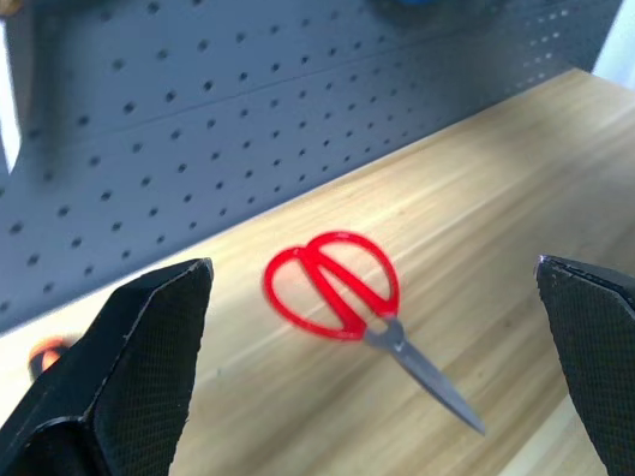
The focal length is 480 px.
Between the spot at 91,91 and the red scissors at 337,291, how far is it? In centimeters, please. 18 cm
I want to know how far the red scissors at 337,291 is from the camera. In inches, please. 12 in
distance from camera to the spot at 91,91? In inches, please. 10 in
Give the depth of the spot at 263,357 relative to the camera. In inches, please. 11 in
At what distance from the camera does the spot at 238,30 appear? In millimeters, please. 277 mm
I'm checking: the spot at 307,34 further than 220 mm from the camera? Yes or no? Yes
